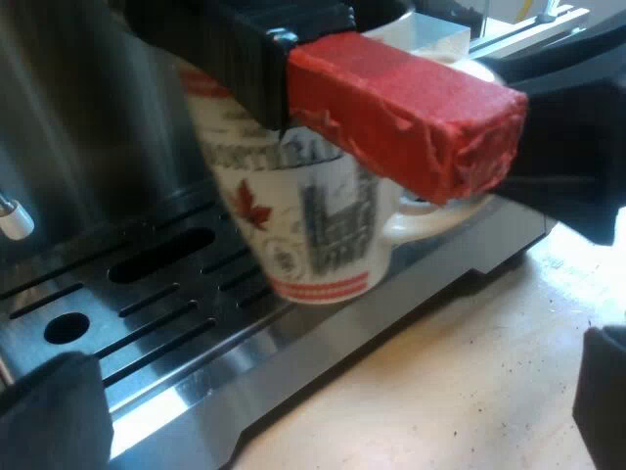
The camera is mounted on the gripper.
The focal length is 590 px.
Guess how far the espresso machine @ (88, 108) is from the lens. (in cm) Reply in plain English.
The estimated depth of the espresso machine @ (88, 108) from the camera is 28 centimeters.
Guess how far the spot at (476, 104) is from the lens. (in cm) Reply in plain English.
The estimated depth of the spot at (476, 104) from the camera is 10 centimeters.
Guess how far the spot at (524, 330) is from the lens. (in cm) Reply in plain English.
The estimated depth of the spot at (524, 330) from the camera is 31 centimeters.
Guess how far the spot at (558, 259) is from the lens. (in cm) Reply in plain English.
The estimated depth of the spot at (558, 259) from the camera is 35 centimeters.
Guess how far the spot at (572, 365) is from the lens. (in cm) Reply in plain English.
The estimated depth of the spot at (572, 365) from the camera is 29 centimeters.
